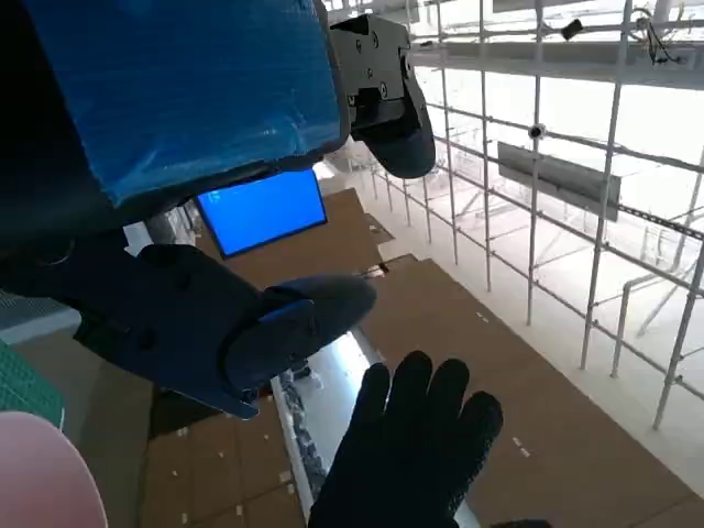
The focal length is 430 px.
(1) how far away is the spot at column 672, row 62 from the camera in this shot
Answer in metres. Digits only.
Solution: 2.008
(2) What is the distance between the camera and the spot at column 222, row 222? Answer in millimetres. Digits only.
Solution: 1429
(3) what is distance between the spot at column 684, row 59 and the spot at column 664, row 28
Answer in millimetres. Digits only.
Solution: 201
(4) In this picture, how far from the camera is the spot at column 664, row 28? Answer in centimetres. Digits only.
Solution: 202.9
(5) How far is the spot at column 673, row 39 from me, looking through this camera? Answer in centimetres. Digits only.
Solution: 200.1
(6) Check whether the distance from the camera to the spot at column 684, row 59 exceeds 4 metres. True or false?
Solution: False
